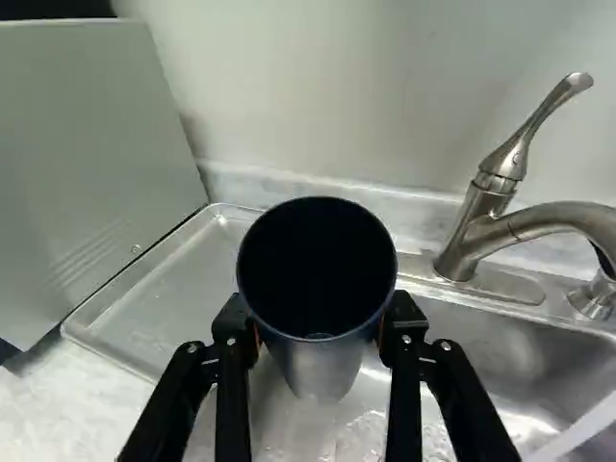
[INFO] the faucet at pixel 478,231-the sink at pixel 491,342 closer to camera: The faucet.
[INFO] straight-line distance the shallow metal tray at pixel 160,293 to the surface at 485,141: 53.8cm.
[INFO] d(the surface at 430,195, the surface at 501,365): 29.8cm.
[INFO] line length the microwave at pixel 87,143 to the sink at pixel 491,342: 61.9cm.
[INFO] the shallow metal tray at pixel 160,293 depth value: 35.0cm.
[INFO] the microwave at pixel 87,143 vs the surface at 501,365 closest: The microwave at pixel 87,143.
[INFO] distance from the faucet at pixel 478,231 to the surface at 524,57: 21.9cm.
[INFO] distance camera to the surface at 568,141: 30.3cm.
